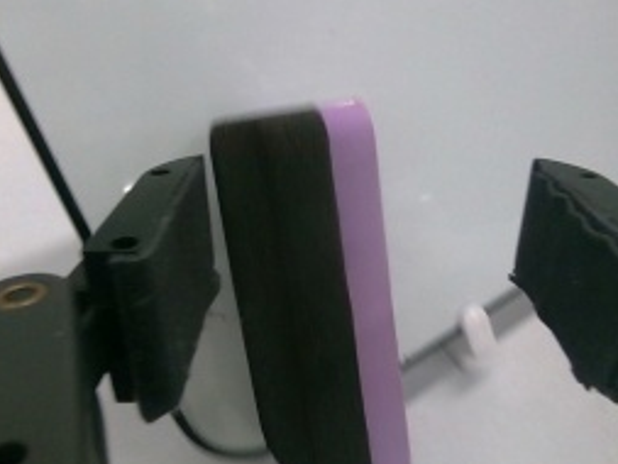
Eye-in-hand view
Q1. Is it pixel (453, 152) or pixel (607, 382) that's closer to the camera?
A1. pixel (607, 382)

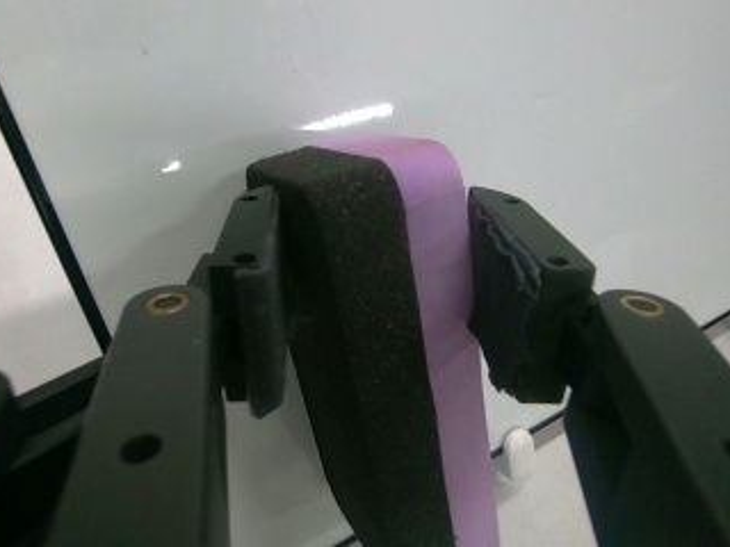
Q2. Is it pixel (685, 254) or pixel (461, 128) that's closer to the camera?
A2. pixel (461, 128)

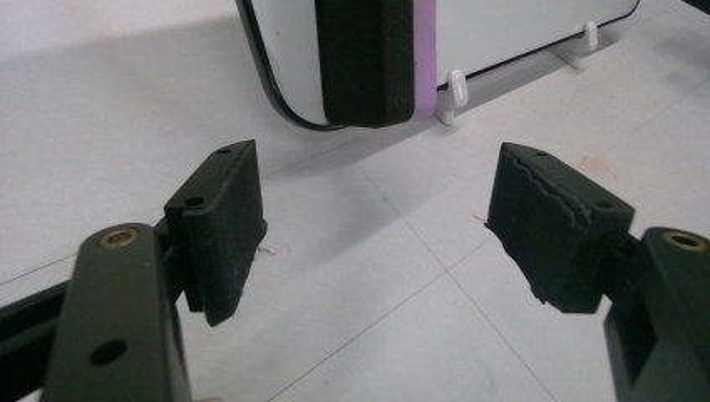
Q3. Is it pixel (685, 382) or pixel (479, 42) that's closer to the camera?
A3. pixel (685, 382)

